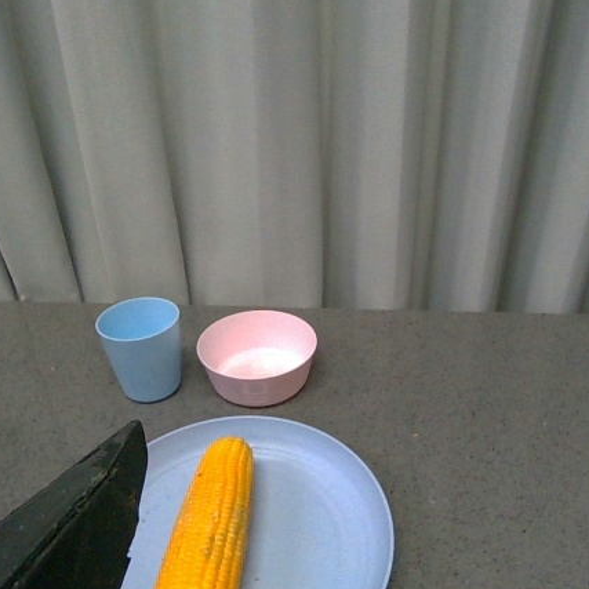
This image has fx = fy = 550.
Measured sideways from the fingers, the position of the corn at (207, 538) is 78 mm to the left.
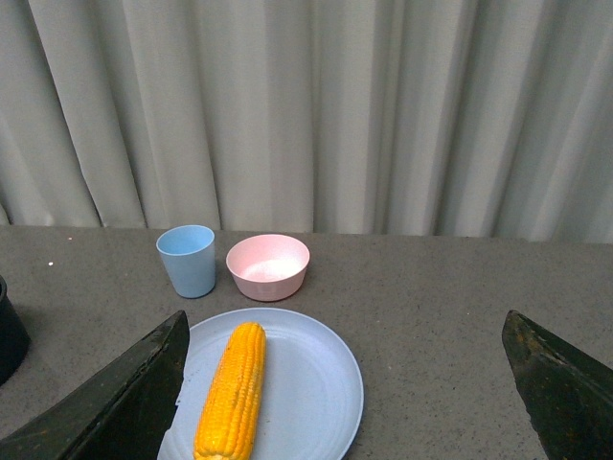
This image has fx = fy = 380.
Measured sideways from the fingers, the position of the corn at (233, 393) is 76 mm to the left.
